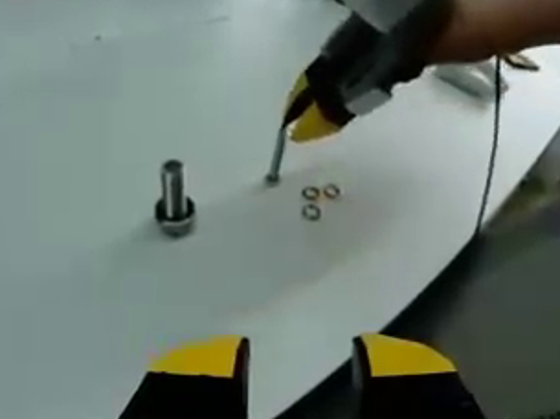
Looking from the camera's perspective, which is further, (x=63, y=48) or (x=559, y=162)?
(x=559, y=162)

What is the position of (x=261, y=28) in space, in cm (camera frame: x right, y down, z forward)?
(-3.6, -33.5, 67.0)

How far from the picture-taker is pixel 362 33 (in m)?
0.276

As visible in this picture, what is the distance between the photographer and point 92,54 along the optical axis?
20.49 inches

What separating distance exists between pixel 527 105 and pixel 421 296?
589 millimetres

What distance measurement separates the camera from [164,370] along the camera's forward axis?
0.300 feet

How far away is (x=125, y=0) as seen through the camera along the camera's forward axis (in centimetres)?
68.9

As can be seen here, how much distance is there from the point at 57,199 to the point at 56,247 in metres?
0.057

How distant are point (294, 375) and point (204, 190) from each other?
0.197 metres

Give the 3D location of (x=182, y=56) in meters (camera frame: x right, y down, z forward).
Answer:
(-0.151, -0.231, 0.550)

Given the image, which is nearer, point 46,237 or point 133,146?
point 46,237

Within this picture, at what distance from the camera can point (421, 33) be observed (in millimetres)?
239

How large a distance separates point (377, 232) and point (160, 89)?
1.079ft

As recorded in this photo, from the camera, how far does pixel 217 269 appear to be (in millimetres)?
321

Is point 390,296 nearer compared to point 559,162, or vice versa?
point 390,296

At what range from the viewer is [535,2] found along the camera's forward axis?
0.670 feet

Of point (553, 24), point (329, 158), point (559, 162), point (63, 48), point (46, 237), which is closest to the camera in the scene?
point (553, 24)

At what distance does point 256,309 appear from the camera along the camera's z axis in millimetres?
301

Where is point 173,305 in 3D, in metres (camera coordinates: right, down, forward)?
(-0.083, 0.076, 0.291)

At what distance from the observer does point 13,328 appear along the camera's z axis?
243 mm

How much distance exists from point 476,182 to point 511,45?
257 mm

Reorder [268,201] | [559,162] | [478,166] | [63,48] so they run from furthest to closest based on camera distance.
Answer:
[559,162], [63,48], [478,166], [268,201]

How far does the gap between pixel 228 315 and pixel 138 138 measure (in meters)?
0.230
